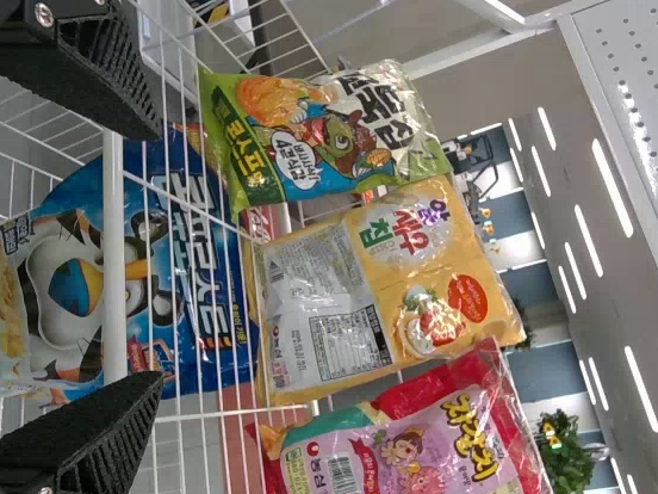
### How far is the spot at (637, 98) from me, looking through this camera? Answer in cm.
42.4 centimetres

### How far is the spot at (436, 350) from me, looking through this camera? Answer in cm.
40.3 centimetres

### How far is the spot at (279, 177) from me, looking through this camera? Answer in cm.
42.0 centimetres

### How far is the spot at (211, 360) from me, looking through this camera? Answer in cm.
44.5 centimetres

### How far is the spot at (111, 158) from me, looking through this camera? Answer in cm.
30.8 centimetres

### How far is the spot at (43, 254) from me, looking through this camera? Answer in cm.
45.9 centimetres

